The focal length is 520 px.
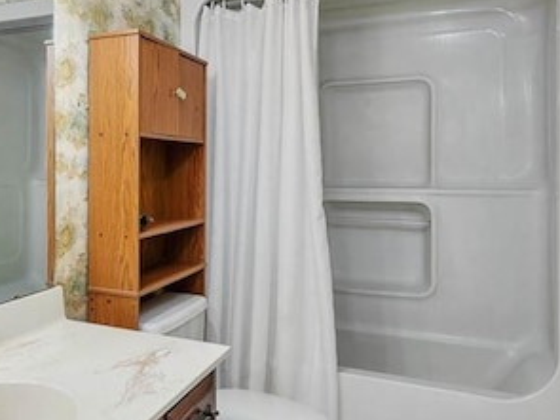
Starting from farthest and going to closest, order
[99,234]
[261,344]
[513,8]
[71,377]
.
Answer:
[513,8] → [261,344] → [99,234] → [71,377]

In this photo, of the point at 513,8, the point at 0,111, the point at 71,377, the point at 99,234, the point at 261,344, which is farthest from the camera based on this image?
the point at 513,8

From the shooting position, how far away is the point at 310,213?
206cm

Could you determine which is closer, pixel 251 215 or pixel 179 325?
pixel 179 325

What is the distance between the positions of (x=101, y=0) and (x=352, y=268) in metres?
1.85

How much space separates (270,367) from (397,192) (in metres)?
1.11

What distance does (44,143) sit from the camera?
138cm

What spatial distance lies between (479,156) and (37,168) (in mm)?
2062

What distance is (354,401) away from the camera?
6.80ft

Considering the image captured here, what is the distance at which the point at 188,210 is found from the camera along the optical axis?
204 centimetres

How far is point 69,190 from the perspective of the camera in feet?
4.91

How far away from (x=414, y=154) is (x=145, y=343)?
187 centimetres

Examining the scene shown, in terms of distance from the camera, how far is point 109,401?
3.02 feet

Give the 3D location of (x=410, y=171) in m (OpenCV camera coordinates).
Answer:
(0.61, -0.20, 2.75)

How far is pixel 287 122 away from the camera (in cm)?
206

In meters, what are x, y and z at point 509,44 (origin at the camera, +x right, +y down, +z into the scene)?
(1.00, -0.76, 2.59)

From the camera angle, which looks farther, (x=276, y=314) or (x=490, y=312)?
(x=490, y=312)

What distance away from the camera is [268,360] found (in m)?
2.13

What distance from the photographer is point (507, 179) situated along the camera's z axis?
264 centimetres

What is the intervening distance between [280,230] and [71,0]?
3.71 ft

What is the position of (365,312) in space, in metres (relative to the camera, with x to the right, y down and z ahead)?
(0.40, 0.52, 2.86)

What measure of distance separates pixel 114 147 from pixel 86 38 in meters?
0.36

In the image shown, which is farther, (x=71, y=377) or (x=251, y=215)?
(x=251, y=215)
